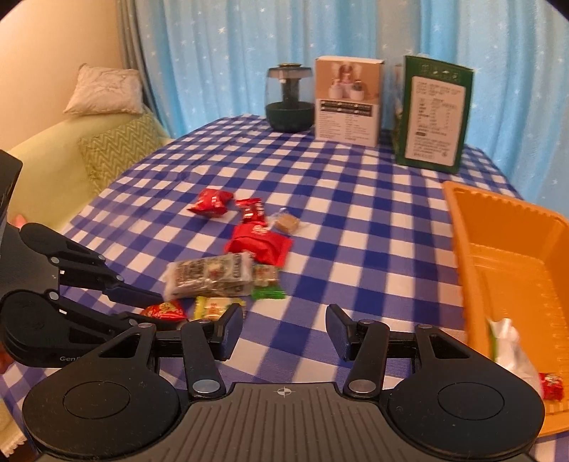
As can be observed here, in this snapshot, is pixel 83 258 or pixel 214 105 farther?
pixel 214 105

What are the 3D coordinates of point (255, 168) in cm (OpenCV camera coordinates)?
(-4.6, -12.9, 42.9)

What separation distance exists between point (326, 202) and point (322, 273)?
0.12m

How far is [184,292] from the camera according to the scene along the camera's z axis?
0.23 metres

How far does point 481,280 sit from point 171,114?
1478 mm

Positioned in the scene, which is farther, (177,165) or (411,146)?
(177,165)

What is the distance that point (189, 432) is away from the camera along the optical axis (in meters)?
0.04

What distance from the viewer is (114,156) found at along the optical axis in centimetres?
97.9

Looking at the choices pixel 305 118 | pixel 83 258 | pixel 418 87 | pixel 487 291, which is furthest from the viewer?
pixel 305 118

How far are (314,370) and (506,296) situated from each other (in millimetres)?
218

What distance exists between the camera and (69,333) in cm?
10.9

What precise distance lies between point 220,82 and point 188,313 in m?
1.02

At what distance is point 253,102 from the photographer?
0.93 meters

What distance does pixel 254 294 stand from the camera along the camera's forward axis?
0.23 metres

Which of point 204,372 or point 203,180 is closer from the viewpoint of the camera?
point 204,372

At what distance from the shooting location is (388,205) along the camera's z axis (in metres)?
0.33

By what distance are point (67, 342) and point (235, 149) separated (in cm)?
47.5

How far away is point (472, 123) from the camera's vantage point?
52.0 cm

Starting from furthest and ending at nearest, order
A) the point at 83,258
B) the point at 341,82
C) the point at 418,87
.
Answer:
the point at 341,82, the point at 418,87, the point at 83,258

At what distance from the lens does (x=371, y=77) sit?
0.41 meters

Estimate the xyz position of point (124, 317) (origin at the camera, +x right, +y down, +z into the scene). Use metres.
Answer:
(-0.111, 0.050, 0.158)

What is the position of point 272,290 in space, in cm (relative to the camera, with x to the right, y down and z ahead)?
(-0.9, 3.9, 23.5)

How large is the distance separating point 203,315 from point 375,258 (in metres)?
0.18
